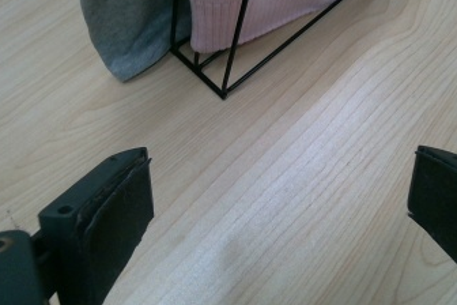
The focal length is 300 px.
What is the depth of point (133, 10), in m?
0.193
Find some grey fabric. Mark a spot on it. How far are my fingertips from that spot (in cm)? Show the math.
Where the fingertips would meet: pixel (273, 162), depth ~ 11.4 cm
Grey fabric: pixel (125, 4), depth ~ 18.7 cm
Ahead = object depth - fingertip depth = 18.7 - 11.4 = 7.3 cm
Right of the fingertips ~ -8.7 cm
Down from the fingertips ~ -9.5 cm
Total distance = sqrt(ahead**2 + right**2 + down**2) = sqrt(7.3**2 + (-8.7)**2 + (-9.5)**2) = 14.8 cm
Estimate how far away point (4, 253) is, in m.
0.055
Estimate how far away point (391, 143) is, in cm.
19.2
